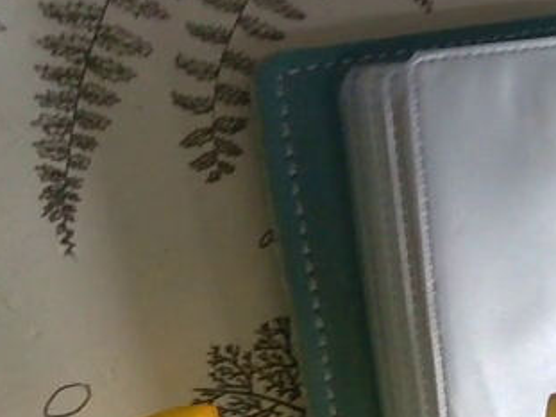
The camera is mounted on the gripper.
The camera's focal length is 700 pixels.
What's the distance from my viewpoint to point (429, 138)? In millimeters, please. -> 101 mm, roughly.
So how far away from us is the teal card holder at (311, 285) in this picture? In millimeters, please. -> It's roughly 105 mm from the lens.
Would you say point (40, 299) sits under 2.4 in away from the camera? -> no
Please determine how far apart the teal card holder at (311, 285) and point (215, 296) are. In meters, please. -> About 0.015 m apart.
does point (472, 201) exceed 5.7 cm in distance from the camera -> yes
